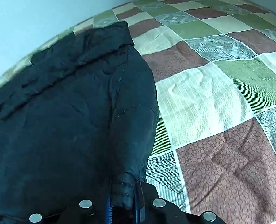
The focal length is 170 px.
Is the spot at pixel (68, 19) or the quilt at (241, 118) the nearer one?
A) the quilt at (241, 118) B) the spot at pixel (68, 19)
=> A
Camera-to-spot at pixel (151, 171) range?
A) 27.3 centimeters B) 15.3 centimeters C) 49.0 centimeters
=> B
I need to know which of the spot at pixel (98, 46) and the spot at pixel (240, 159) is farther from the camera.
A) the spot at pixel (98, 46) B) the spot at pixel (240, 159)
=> A
